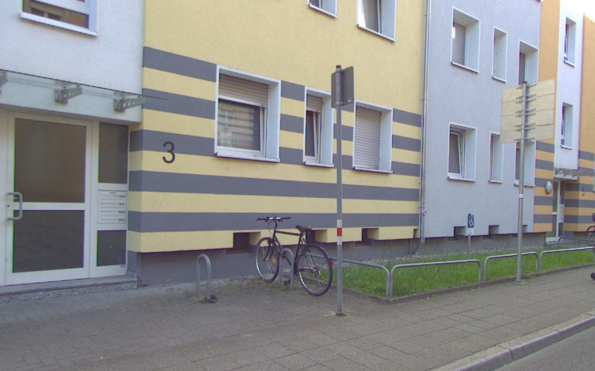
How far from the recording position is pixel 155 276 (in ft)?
22.2

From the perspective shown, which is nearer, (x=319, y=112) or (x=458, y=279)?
(x=458, y=279)

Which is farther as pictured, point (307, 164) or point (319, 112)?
point (319, 112)

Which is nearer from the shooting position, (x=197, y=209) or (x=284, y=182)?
(x=197, y=209)

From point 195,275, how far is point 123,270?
107cm

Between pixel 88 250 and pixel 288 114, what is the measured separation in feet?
12.7

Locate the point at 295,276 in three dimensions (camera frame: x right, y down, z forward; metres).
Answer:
(-0.04, 1.29, 6.87)

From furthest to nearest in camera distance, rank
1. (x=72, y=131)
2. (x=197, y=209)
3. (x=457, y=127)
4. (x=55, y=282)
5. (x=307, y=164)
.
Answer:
(x=457, y=127)
(x=307, y=164)
(x=72, y=131)
(x=197, y=209)
(x=55, y=282)

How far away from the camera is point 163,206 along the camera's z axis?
6.70 m

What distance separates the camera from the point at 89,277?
6.34 metres

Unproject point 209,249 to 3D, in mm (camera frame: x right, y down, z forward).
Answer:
(-1400, 982, 7380)

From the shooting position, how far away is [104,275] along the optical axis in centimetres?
656

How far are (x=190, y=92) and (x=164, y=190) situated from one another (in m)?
1.47

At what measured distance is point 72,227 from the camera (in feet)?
20.5

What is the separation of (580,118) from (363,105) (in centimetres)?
1079

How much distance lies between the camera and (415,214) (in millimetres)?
10851

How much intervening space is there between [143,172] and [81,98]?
1206 millimetres

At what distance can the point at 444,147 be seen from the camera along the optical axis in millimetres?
11581

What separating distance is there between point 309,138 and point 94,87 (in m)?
4.45

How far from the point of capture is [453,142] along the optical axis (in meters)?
13.1

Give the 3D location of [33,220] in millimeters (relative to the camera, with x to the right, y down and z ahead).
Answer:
(-3386, 427, 5948)

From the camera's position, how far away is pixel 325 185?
8906mm

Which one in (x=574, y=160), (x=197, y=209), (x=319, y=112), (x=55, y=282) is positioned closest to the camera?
(x=55, y=282)
